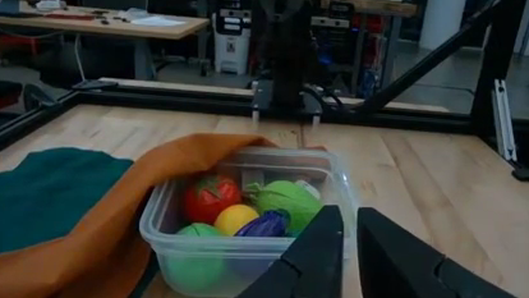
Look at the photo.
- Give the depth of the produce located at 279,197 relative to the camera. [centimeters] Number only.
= 39.0
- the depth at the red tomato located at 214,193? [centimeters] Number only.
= 38.3
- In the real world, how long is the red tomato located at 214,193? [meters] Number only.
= 0.054
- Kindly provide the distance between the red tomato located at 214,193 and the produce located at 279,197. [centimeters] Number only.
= 6.0
